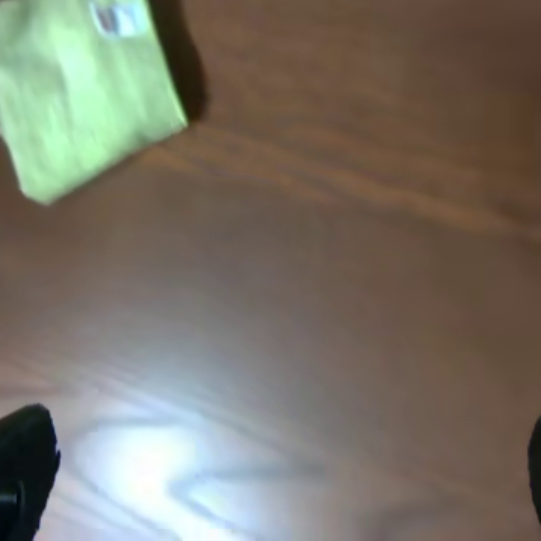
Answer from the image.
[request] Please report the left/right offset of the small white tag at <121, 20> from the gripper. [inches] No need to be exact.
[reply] 5 in to the left, more or less.
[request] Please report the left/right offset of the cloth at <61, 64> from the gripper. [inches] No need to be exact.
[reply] 6 in to the left, more or less.
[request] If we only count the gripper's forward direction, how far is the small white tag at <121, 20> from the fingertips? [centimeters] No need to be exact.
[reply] Roughly 31 cm ahead of the tips.
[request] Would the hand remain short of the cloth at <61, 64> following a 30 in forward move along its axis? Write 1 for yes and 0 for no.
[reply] 0
